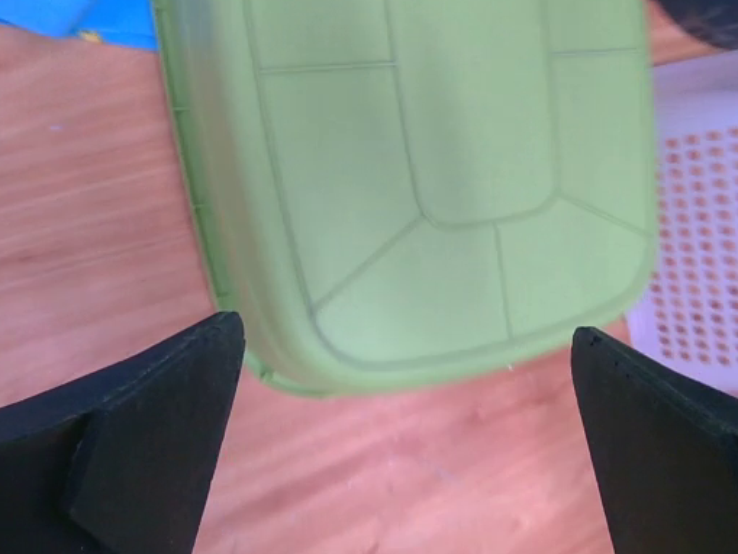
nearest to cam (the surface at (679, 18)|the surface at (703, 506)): The surface at (703, 506).
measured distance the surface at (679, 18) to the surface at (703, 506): 44.0 centimeters.
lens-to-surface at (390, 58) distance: 26.0 centimeters.
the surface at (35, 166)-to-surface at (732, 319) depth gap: 7.5 centimeters.
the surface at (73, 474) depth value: 7.9 centimeters.
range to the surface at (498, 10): 27.5 centimeters.
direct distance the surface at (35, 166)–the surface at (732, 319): 42.9 centimeters.
